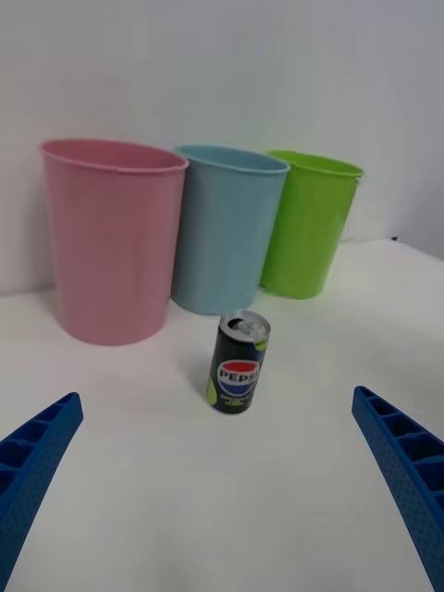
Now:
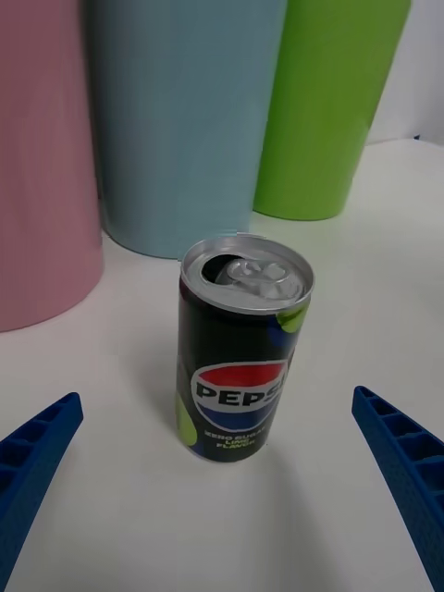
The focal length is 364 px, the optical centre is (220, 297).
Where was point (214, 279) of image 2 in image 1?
[231, 327]
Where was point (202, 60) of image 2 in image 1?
[235, 220]
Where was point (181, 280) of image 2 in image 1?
[219, 326]
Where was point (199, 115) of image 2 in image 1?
[231, 243]
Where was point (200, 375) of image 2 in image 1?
[222, 365]
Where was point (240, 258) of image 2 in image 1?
[243, 320]
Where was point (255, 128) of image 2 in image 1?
[261, 248]
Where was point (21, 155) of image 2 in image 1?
[150, 264]
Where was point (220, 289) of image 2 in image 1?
[233, 331]
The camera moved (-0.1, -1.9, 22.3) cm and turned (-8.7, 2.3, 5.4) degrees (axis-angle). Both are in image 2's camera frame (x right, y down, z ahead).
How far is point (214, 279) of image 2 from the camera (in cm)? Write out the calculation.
Same point in image 1: (231, 327)
Lens distortion: small
Without the rotation = (231, 327) rotated by (8.7, -2.3, -5.4) degrees = (217, 271)
Disparity in y = 271 − 279 = -8 px, too small to triangulate
Estimated depth ≈ 14.0 cm
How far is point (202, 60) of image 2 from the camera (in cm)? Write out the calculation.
Same point in image 1: (235, 220)
Lens distortion: small
Without the rotation = (235, 220) rotated by (8.7, -2.3, -5.4) degrees = (210, 160)
Disparity in y = 160 − 60 = 100 px
Pixels from centre = 160 − 297 = -137 px
Depth = (focal length × move down − pixels from centre × move ahead) / disparity = (364 × (-1.9) − (-137) × 22.3) / 100 = (-691.6 − (-3055.1)) / 100 = 2363.5 / 100 = 23.6 cm
